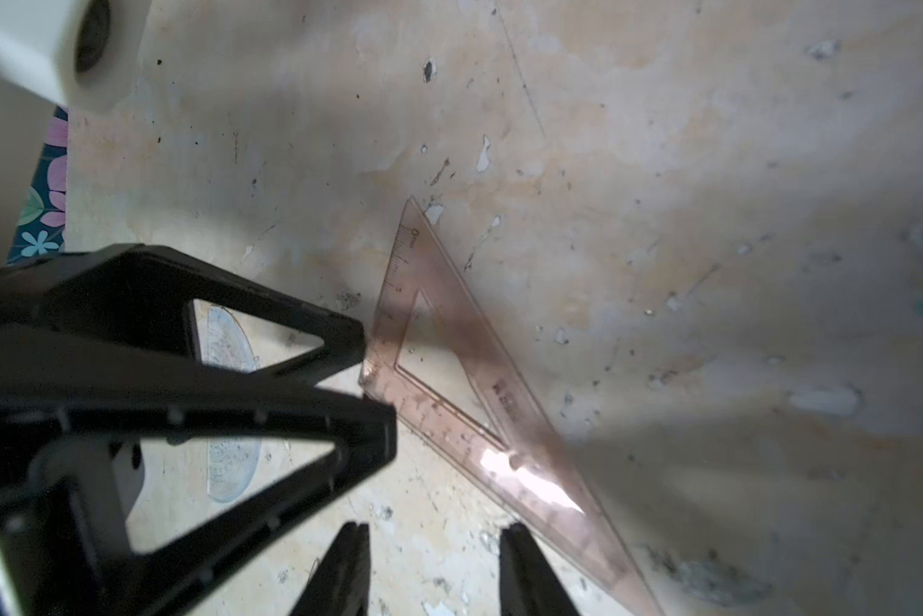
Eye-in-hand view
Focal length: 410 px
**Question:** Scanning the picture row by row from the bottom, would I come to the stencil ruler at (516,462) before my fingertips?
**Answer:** no

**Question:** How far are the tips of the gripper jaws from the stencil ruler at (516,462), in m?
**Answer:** 0.041

